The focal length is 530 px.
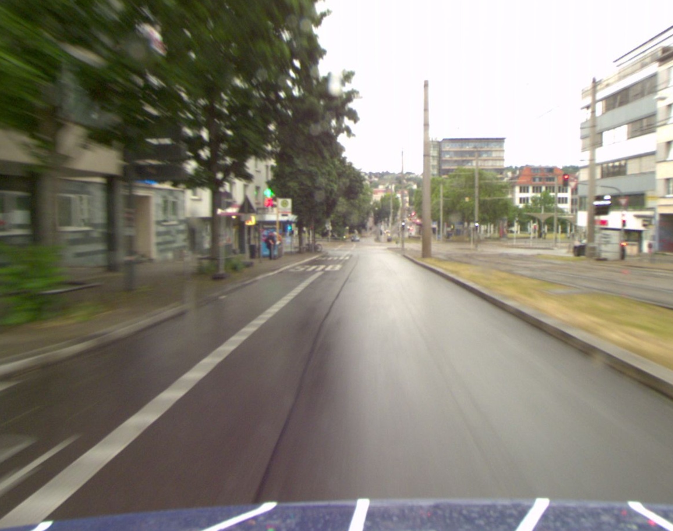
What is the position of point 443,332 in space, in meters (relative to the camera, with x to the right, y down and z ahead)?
(1.74, 1.06, 8.49)

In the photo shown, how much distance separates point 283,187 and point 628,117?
30315mm

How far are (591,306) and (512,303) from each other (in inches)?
57.7

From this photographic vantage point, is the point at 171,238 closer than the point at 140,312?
No

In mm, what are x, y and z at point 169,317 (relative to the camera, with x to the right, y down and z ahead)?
(-3228, 984, 10592)

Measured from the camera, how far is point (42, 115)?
898 cm

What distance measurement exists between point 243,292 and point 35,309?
6493mm

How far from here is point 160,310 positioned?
11.5 meters

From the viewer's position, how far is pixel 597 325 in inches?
314

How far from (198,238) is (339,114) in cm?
1689

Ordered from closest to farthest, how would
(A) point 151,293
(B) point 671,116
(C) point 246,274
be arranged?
1. (A) point 151,293
2. (C) point 246,274
3. (B) point 671,116

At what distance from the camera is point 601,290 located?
13.1 metres

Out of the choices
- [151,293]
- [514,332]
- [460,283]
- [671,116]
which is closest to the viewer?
[514,332]

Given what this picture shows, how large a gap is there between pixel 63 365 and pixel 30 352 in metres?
0.75

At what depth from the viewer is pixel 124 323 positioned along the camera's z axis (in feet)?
32.8

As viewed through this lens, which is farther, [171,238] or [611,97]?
[611,97]

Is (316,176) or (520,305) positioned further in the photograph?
(316,176)

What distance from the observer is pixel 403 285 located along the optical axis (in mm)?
15680

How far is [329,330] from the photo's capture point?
913 centimetres

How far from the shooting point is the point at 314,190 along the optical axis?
40575 mm

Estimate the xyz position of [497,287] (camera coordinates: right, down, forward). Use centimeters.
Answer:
(420, 53, 1354)

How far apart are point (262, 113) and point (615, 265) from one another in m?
17.7

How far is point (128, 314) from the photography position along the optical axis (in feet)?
35.5
